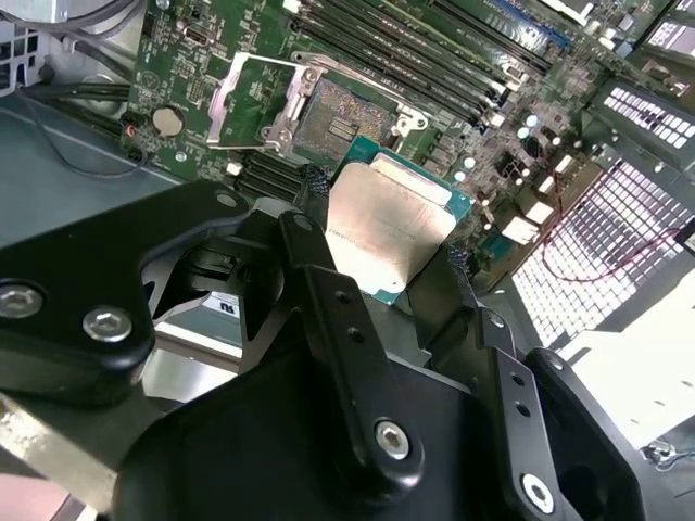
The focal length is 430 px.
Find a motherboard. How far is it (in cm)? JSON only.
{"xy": [252, 91], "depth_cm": 29.3}
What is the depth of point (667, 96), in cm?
21.8
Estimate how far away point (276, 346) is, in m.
0.10
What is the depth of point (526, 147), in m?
0.31
